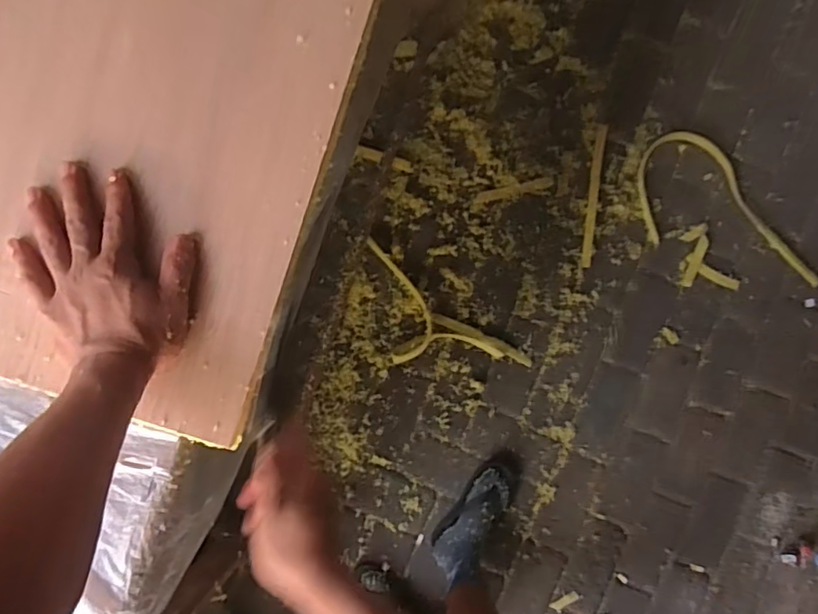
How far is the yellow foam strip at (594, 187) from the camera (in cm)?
121.0
